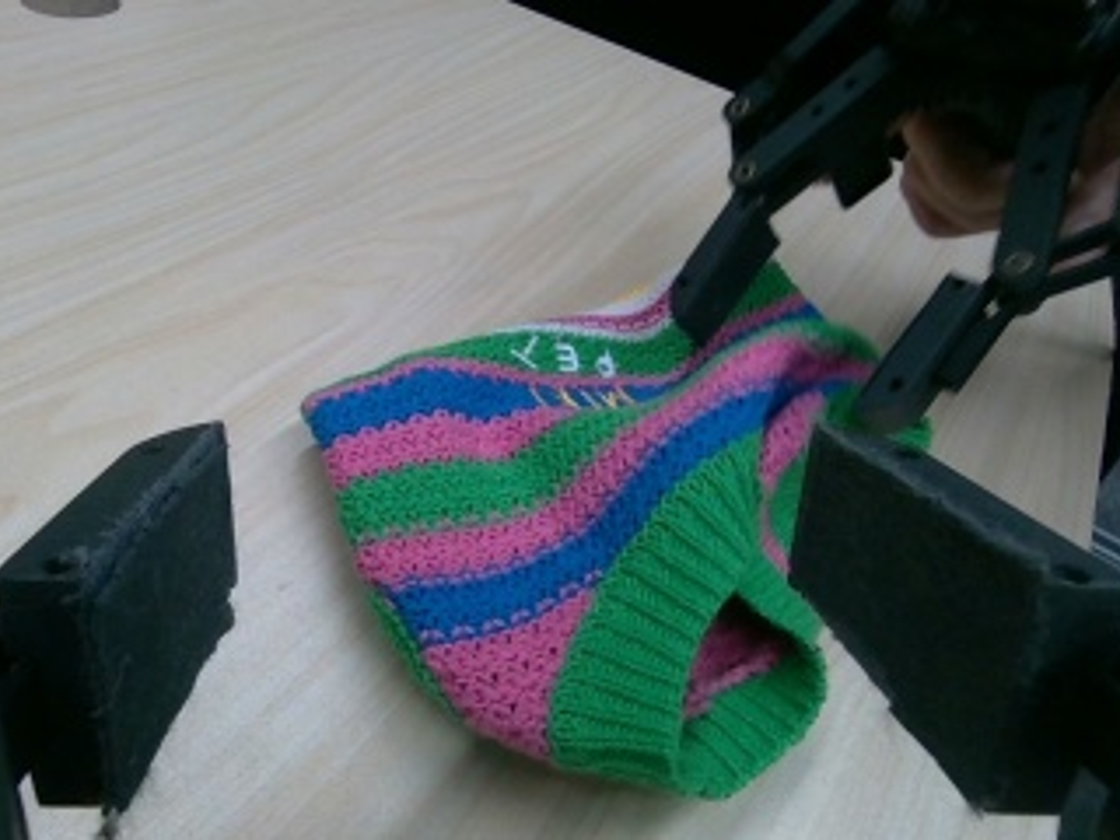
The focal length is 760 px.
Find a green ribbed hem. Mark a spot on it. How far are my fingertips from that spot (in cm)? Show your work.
Where the fingertips would meet: pixel (512, 470), depth ≈ 11.4 cm
Green ribbed hem: pixel (691, 565), depth ≈ 15.3 cm
Forward = object depth − fingertip depth = 15.3 − 11.4 = 3.9 cm
Right of the fingertips ≈ 4.0 cm
Down from the fingertips ≈ 2.2 cm
Straight-line distance = √(forward² + right² + down²) = √(3.9² + 4.0² + 2.2²) = 6.0 cm
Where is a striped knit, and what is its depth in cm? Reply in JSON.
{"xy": [565, 456], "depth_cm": 18.5}
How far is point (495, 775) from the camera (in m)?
0.161
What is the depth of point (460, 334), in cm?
26.1
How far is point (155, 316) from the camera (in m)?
0.244
